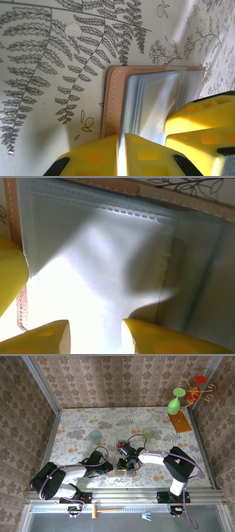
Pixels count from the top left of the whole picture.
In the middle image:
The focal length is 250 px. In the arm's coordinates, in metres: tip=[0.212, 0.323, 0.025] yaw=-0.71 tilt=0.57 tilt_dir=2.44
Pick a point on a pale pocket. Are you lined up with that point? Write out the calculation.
Pale pocket: pixel (100, 244)
Spot straight below the gripper: (110, 315)
Gap right in the image ≈ -0.004 m
Gap up in the image ≈ 0.032 m
Image right, in the arm's axes = (cos(yaw), sin(yaw)) = (cos(-0.71), sin(-0.71)) = (0.758, -0.652)
Image up, in the arm's axes = (-sin(yaw), cos(yaw)) = (0.652, 0.758)
Move = gap right * image right + gap up * image up = -0.004 * (0.758, -0.652) + 0.032 * (0.652, 0.758) = (0.018, 0.027) m
Goal = tip + move = (0.212, 0.323) + (0.018, 0.027) = (0.230, 0.350) m
Distance to move = sqrt(0.018^2 + 0.027^2) = 0.032 m
Lined up (within 0.02 m)? 0.032 >= 0.02, so no
